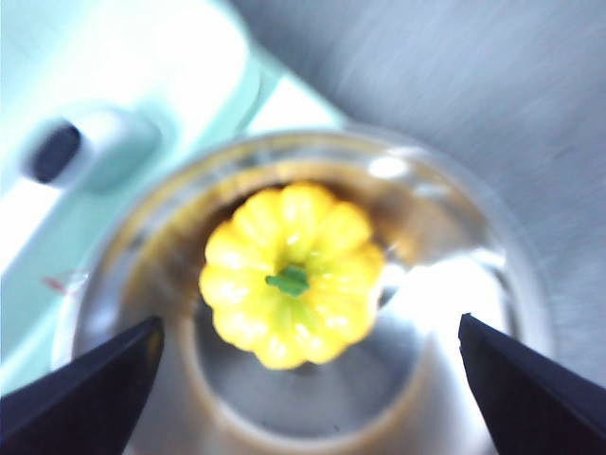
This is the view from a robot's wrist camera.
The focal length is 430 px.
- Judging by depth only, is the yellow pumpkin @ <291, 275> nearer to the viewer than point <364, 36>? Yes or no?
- Yes.
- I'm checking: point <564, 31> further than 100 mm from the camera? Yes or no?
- Yes.
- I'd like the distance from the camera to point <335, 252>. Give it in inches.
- 6.6 in.
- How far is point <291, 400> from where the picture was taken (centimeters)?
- 23.3 cm.
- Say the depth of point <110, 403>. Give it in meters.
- 0.096 m.
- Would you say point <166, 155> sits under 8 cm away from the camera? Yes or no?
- No.
